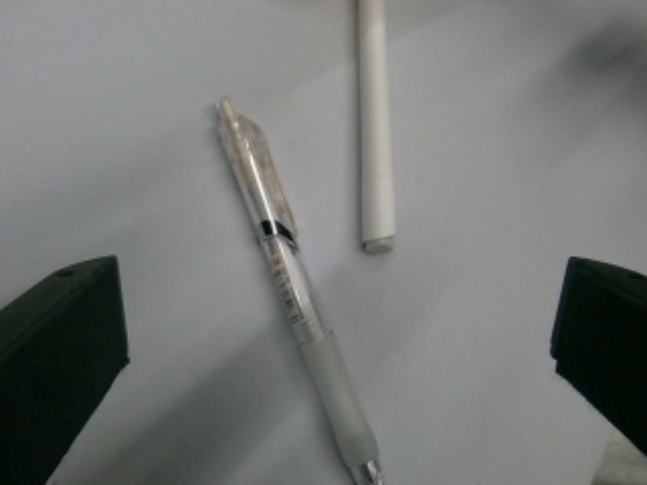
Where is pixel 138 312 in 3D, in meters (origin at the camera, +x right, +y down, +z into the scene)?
(-0.058, 0.022, 0.133)

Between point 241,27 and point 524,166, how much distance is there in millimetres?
152

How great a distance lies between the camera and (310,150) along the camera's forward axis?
180 millimetres

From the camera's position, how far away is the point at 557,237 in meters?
0.21

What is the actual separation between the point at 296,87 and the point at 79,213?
0.336 feet

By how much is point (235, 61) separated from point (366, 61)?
5.9 cm

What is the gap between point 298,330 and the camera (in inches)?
5.58

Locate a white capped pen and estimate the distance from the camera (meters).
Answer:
(375, 122), 0.183 meters

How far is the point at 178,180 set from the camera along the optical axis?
0.505 ft

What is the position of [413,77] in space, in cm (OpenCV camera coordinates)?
(4.4, -8.2, 21.9)

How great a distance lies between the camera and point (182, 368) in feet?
0.43

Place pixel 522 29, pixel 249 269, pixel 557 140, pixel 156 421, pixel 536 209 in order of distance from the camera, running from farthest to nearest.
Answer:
pixel 522 29
pixel 557 140
pixel 536 209
pixel 249 269
pixel 156 421

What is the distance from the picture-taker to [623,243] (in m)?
0.23

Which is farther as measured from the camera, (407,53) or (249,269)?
(407,53)

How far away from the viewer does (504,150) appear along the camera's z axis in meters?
0.22

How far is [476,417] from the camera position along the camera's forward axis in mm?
163

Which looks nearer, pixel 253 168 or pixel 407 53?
pixel 253 168

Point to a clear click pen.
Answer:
[292, 281]

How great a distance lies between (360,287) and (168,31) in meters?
0.13
